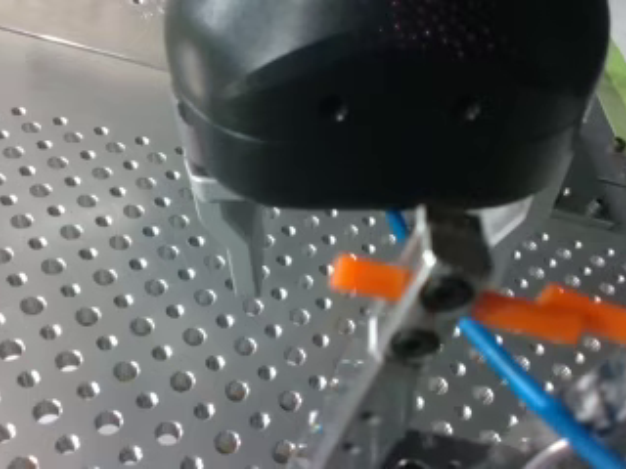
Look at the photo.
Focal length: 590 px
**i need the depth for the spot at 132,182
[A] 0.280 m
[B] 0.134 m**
A

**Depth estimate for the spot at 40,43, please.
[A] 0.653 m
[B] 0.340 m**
B

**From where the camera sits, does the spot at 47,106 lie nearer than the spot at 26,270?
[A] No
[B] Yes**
A

